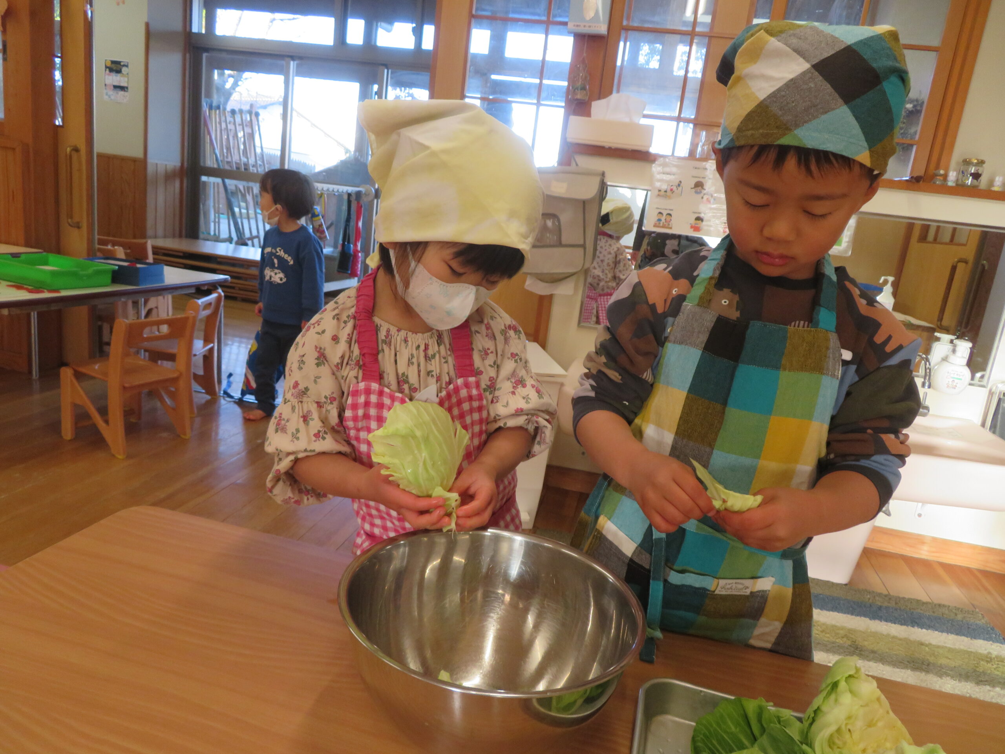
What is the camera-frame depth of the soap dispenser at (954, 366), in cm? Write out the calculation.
Edge pixels: (954, 340), (954, 394)
Real size across the view: about 22.9 cm
Size in pixels = 394 - 340 = 54 px
Focal length: about 640 px
Distance from the camera = focal length * real size / size in pixels = 640 * 22.9 / 54 = 271.4 cm
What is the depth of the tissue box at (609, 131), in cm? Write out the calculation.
Edge pixels: (567, 128), (652, 138)
Real size across the view: about 38.5 cm
Size in pixels = sqrt((652 - 567)^2 + (138 - 128)^2) = 86 px
Distance from the camera = focal length * real size / size in pixels = 640 * 38.5 / 86 = 286.5 cm
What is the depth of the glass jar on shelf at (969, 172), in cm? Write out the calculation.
Edge pixels: (974, 158), (968, 186)
Real size across the view: about 12.1 cm
Size in pixels = sqrt((974 - 968)^2 + (186 - 158)^2) = 29 px
Distance from the camera = focal length * real size / size in pixels = 640 * 12.1 / 29 = 267.0 cm
